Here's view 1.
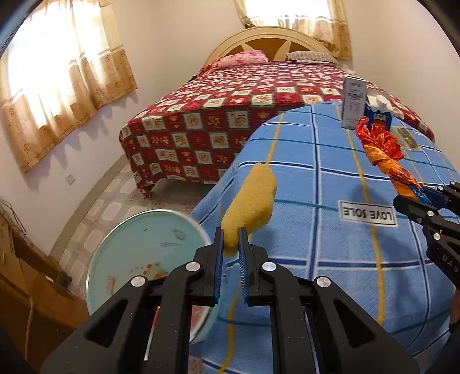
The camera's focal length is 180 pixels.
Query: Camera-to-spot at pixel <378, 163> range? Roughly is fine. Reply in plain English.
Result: Around 14 centimeters.
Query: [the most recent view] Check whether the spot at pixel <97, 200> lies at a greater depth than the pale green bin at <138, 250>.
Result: yes
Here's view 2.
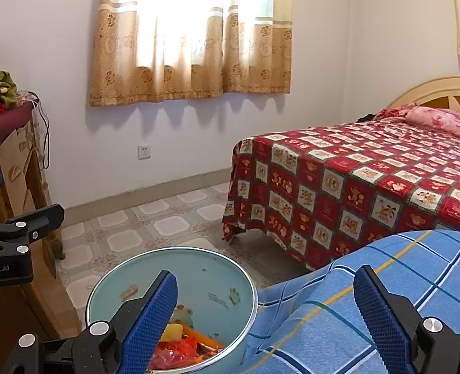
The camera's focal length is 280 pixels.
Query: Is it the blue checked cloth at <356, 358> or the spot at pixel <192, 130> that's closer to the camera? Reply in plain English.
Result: The blue checked cloth at <356, 358> is closest.
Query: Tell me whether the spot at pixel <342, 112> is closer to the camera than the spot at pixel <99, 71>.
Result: no
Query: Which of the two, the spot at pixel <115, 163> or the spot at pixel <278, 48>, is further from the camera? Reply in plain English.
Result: That's the spot at pixel <278, 48>.
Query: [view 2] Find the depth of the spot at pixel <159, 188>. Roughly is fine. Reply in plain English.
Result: It's about 191 centimeters away.
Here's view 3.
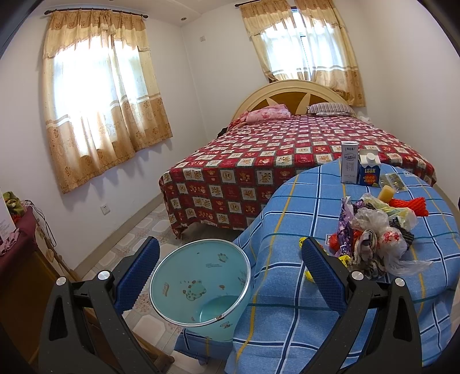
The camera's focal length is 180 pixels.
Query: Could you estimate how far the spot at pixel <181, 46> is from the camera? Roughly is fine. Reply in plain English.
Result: The depth is 226 centimeters.
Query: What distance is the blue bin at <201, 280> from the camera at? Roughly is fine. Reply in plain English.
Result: It's about 45 centimeters away.
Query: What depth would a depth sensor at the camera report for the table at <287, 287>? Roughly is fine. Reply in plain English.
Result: The camera is 25 centimeters from the table at <287, 287>.
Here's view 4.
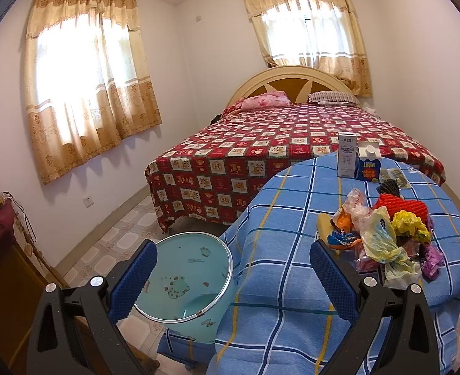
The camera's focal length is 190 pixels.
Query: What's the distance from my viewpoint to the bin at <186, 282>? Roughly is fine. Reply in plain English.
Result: 47 centimeters from the camera.
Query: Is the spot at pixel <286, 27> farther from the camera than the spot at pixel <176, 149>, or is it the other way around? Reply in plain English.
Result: The spot at pixel <286, 27> is more distant.
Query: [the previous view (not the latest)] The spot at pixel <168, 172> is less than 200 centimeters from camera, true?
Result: yes
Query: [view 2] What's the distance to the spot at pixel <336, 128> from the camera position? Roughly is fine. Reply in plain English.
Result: 134 centimeters, roughly.
